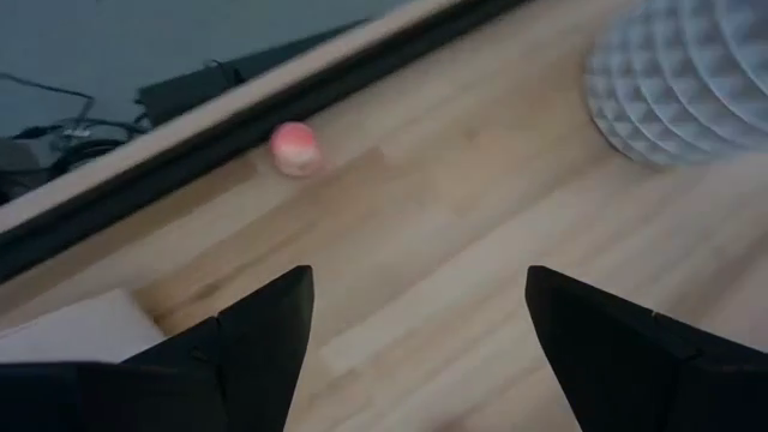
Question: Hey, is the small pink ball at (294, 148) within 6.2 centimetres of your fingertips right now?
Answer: no

